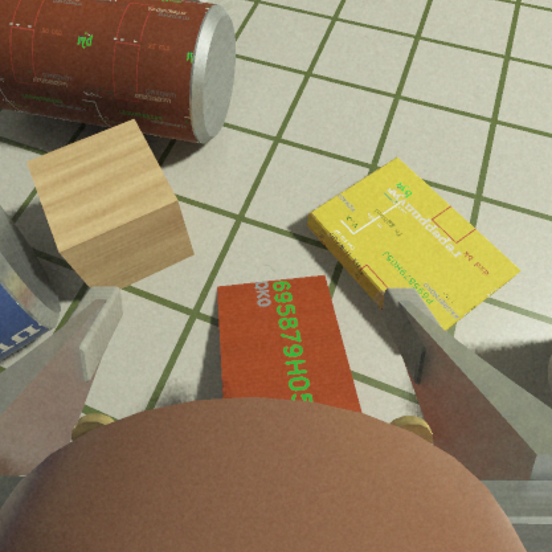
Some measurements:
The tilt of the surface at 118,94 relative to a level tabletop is 70 degrees.
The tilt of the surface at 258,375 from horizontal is 16 degrees.
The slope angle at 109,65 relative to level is 49 degrees.
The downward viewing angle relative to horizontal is 66 degrees.
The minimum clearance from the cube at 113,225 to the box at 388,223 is 0.057 metres.
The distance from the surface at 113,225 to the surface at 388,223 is 0.121 metres.
